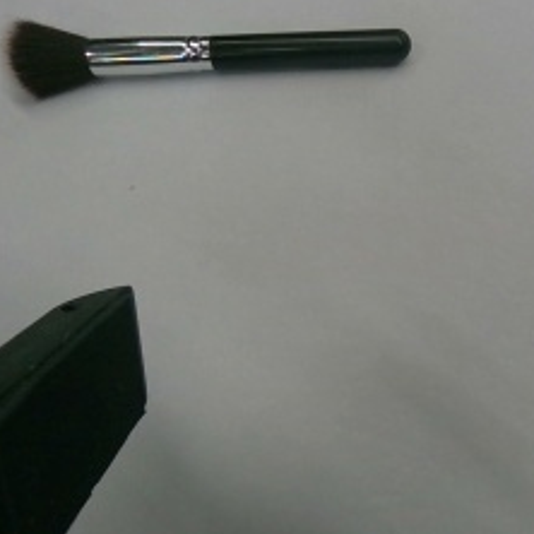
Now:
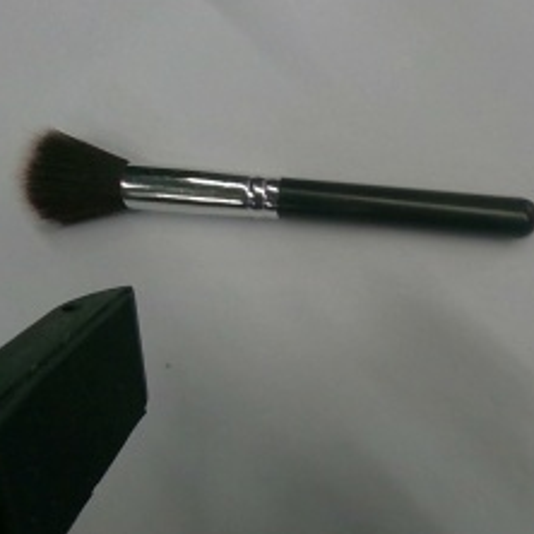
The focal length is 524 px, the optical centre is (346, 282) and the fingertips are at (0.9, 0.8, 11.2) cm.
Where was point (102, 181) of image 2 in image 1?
[70, 59]
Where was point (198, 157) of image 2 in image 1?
[142, 24]
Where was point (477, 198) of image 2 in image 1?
[361, 30]
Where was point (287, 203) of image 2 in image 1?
[219, 52]
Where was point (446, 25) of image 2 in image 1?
out of view
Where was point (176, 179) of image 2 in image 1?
[128, 44]
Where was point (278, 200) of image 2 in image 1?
[211, 52]
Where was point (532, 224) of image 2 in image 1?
[407, 49]
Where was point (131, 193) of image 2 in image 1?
[95, 60]
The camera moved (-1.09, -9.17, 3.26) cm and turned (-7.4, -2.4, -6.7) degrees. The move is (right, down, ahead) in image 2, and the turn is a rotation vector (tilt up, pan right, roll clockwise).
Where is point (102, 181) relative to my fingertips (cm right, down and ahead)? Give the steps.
Same point in image 1: (70, 59)
Lens distortion: small
With the camera's turn undone = (70, 59) rotated by (7.4, 2.4, 6.7) degrees = (112, -52)
Parallax in y = -52 - 181 = -233 px
Pixels from centre = -52 - 282 = -334 px
Depth = (focal length * move down - pixels from centre * move ahead) / parallax = (524 * (-9.17) - (-334) * 3.26) / (-233) = (-4805.08 - (-1088.84)) / (-233) = -3716.24 / (-233) = 15.9 cm
Right of the camera = (x - centre x) * depth / focal length = (102 - 346) * 15.9 / 524 = -7.4 cm
Down from the camera = (y - centre y) * depth / focal length = (181 - 282) * 15.9 / 524 = -3.1 cm
Offset = (right, down, depth) - fingertips = (-7.4, -3.1, 15.9) - (0.9, 0.8, 11.2) = (-8.3, -3.9, 4.7) cm
Between the fingers? no
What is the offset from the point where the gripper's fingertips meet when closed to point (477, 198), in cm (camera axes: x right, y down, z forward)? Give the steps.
Same point in image 1: (361, 30)
Lens distortion: small
With the camera's turn undone = (361, 30) rotated by (7.4, 2.4, 6.7) degrees = (421, -55)
Parallax in y = -55 - 198 = -253 px
Pixels from centre = -55 - 282 = -337 px
Depth = (focal length * move down - pixels from centre * move ahead) / parallax = (524 * (-9.17) - (-337) * 3.26) / (-253) = (-4805.08 - (-1098.62)) / (-253) = -3706.46 / (-253) = 14.7 cm
Right of the camera = (x - centre x) * depth / focal length = (477 - 346) * 14.7 / 524 = 3.7 cm
Down from the camera = (y - centre y) * depth / focal length = (198 - 282) * 14.7 / 524 = -2.4 cm
Offset = (right, down, depth) - fingertips = (3.7, -2.4, 14.7) - (0.9, 0.8, 11.2) = (2.8, -3.2, 3.5) cm
Between the fingers? no
